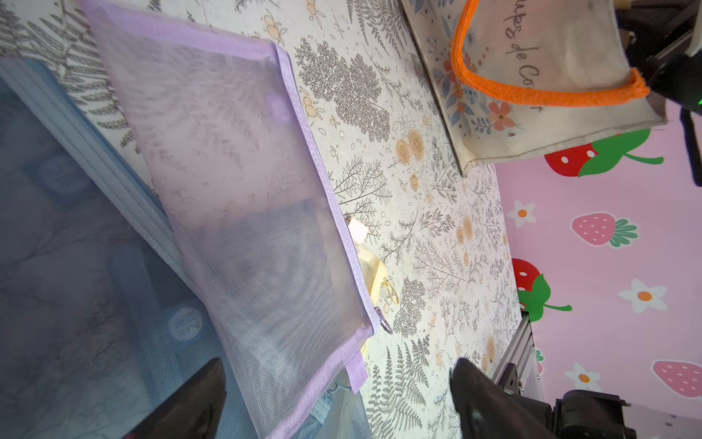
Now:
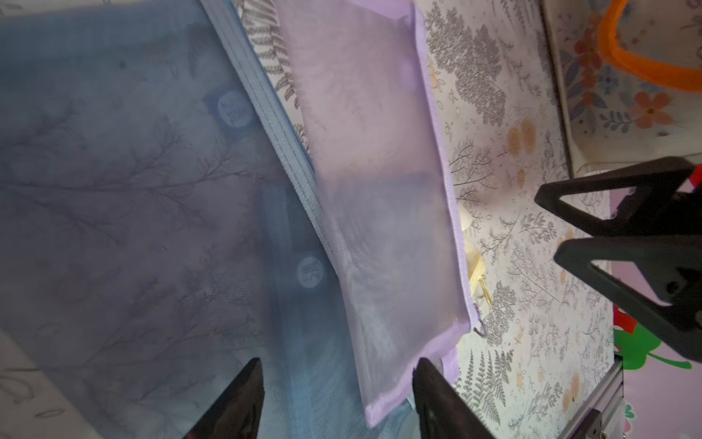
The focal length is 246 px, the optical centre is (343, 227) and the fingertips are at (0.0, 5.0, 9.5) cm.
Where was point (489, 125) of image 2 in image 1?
[375, 141]
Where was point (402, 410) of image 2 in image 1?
[311, 429]
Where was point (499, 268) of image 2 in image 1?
[404, 266]
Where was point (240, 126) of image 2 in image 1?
[74, 190]
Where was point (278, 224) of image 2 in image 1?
[138, 284]
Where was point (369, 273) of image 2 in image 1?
[258, 308]
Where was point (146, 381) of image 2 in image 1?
out of view
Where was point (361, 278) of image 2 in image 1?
[248, 315]
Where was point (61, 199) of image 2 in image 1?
out of view
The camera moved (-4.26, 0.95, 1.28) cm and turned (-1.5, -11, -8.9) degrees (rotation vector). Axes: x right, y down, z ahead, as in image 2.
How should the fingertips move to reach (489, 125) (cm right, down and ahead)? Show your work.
Match in image 1: (375, 141)
Lens distortion: small
Corrected for the turn = (375, 141) rotated by (1.5, 11, 8.9) degrees = (440, 139)
Shift in x = 440 - 489 = -49 px
Pixels from centre = 440 - 343 = 97 px
Depth = (focal length · move right - pixels from centre · move ahead) / shift = (246 · (-4.26) - 97 · 1.28) / (-49) = (-1047.96 - 124.16) / (-49) = -1172.12 / (-49) = 23.9 cm
Right of the camera ≈ 14.3 cm
Down from the camera ≈ -9.3 cm
Offset = (right, down, depth) - fingertips = (14.3, -9.3, 23.9) - (0.0, 5.0, 9.5) = (14.3, -14.3, 14.4) cm
Would closing now pinch that exact spot? no
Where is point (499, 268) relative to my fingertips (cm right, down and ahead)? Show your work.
Match in image 1: (404, 266)
Lens distortion: small
Corrected for the turn = (404, 266) rotated by (1.5, 11, 8.9) degrees = (450, 275)
Shift in x = 450 - 499 = -49 px
Pixels from centre = 450 - 343 = 107 px
Depth = (focal length · move right - pixels from centre · move ahead) / shift = (246 · (-4.26) - 107 · 1.28) / (-49) = (-1047.96 - 136.96) / (-49) = -1184.92 / (-49) = 24.2 cm
Right of the camera ≈ 15.4 cm
Down from the camera ≈ 3.8 cm
Offset = (right, down, depth) - fingertips = (15.4, 3.8, 24.2) - (0.0, 5.0, 9.5) = (15.4, -1.2, 14.7) cm
Would closing now pinch that exact spot? no
